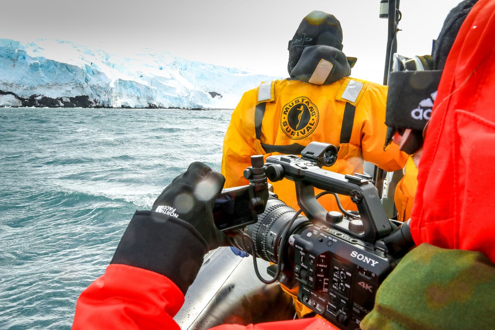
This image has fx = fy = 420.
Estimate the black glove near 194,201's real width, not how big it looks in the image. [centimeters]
About 11.1 centimeters
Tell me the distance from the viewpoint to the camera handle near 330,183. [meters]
About 0.656 meters
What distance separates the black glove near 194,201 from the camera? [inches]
About 22.8 inches
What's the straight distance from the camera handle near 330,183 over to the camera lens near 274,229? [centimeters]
About 12.3 centimeters
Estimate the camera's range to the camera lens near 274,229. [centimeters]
About 70.1 centimeters
